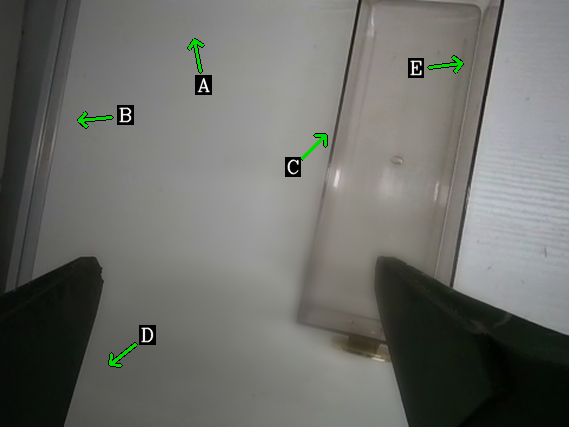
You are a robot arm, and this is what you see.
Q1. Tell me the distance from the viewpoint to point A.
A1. 35.5 cm.

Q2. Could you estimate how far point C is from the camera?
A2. 33.1 cm.

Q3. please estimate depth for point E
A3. 31.8 cm.

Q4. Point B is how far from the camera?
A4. 36.9 cm.

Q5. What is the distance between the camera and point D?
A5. 34.7 cm.

